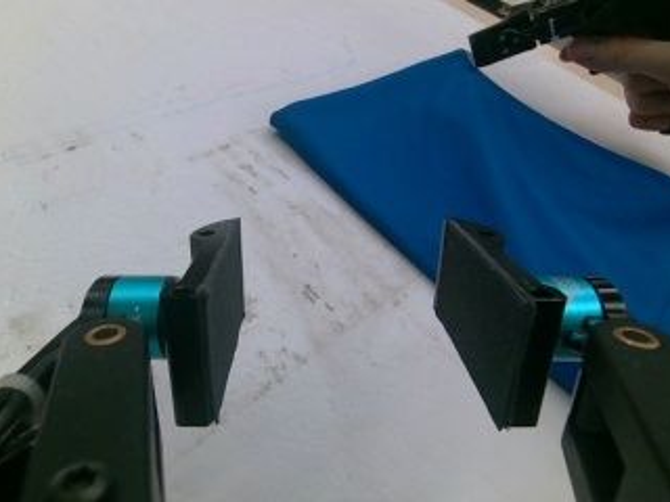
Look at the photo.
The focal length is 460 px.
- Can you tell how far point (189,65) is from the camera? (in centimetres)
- 29.1 centimetres
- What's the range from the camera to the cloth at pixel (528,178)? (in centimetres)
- 28.5 centimetres
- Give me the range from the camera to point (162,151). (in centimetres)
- 22.9 centimetres
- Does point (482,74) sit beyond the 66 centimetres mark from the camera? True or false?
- false
